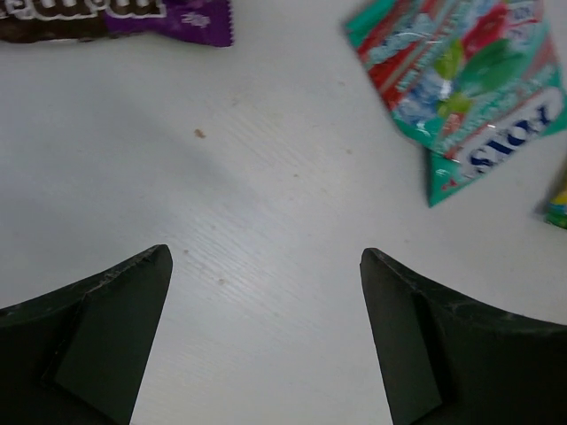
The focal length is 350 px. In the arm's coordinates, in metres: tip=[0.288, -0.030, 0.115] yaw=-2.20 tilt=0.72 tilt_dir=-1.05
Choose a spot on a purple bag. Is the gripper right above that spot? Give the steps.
Purple bag: pixel (28, 21)
Spot straight below the gripper: (222, 209)
Error right in the image ≈ -0.094 m
Error up in the image ≈ 0.104 m
Image right, in the arm's axes = (cos(yaw), sin(yaw)) = (cos(-2.20), sin(-2.20)) = (-0.589, -0.808)
Image up, in the arm's axes = (-sin(yaw), cos(yaw)) = (0.808, -0.589)
Move = error right · image right + error up · image up = -0.094 · (-0.589, -0.808) + 0.104 · (0.808, -0.589) = (0.139, 0.015) m
New position = tip + move = (0.288, -0.030) + (0.139, 0.015) = (0.427, -0.015) m
Distance to move = √(0.139² + 0.015²) = 0.140 m
Lined up (within 0.02 m)? 0.140 ≥ 0.02, so no
